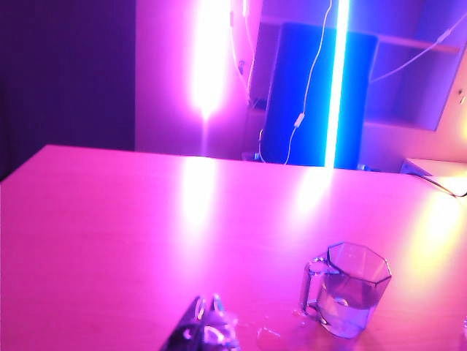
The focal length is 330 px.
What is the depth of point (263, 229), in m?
0.659
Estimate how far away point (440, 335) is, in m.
0.463
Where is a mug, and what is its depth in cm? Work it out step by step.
Location: (349, 292)
Endpoints: (321, 323), (363, 245)
Size in pixels = √((363 − 321)² + (323 − 245)²) = 89 px
Real size ≈ 11.9 cm
Distance from the camera = focal length × real size / size in pixels = 330 × 11.9 / 89 = 44.1 cm
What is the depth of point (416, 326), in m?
0.473
